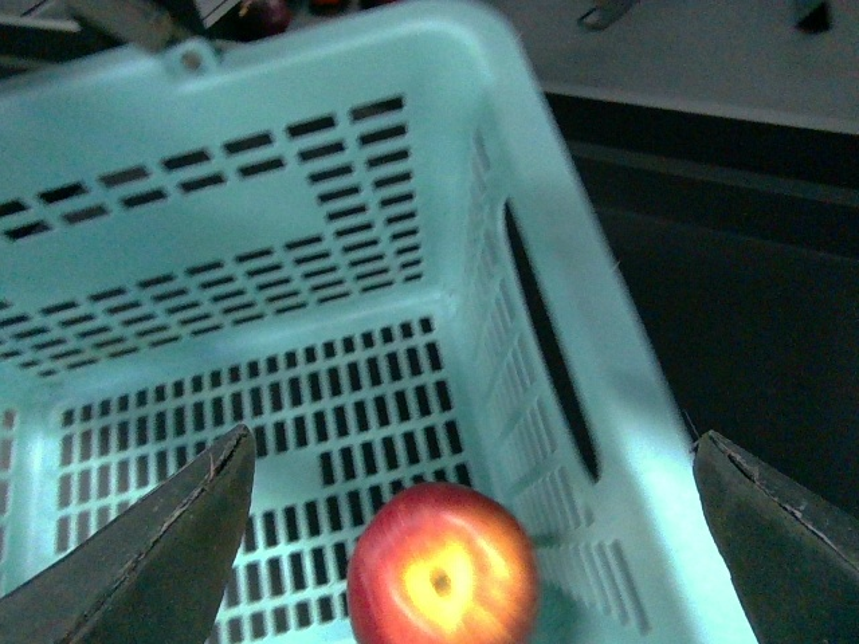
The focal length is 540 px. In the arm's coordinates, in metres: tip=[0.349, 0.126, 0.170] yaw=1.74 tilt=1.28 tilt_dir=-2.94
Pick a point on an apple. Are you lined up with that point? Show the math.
Apple: at (443, 570)
Spot straight below the gripper: (477, 632)
Error right in the picture ≈ -0.013 m
Error up in the picture ≈ 0.021 m
Picture right, in the arm's axes = (cos(yaw), sin(yaw)) = (cos(1.74), sin(1.74)) = (-0.168, 0.986)
Picture up, in the arm's axes = (-sin(yaw), cos(yaw)) = (-0.986, -0.168)
Move = error right × picture right + error up × picture up = -0.013 × (-0.168, 0.986) + 0.021 × (-0.986, -0.168) = (-0.019, -0.016) m
Goal = tip + move = (0.349, 0.126) + (-0.019, -0.016) = (0.330, 0.110) m
Distance to move = √((-0.019)² + (-0.016)²) = 0.025 m
Lined up (within 0.02 m)? 0.025 ≥ 0.02, so no
